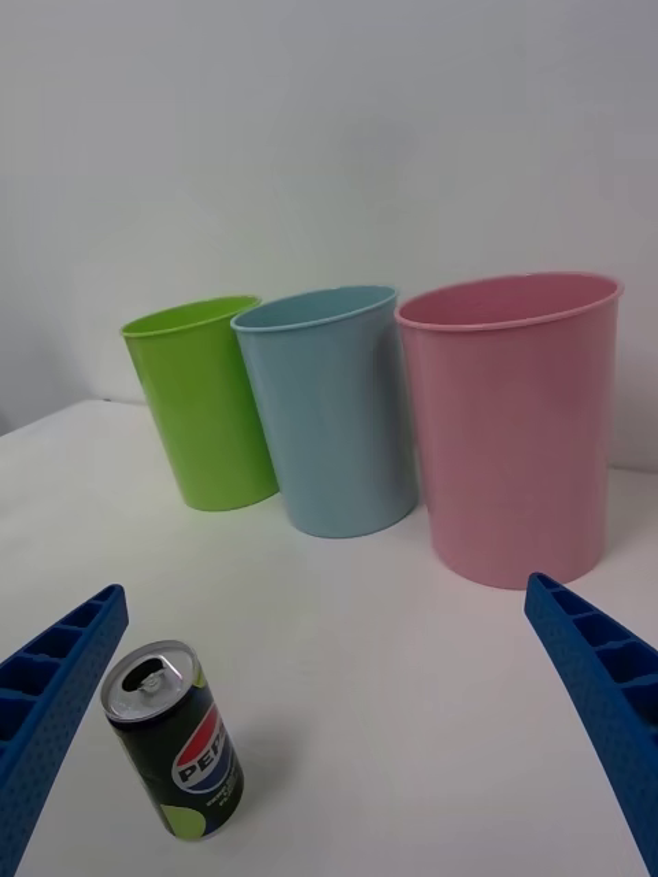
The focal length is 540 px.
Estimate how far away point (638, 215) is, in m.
0.466
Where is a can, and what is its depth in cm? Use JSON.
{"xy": [165, 714], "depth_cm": 26.8}
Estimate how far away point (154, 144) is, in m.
0.740
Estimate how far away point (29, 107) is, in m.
0.848
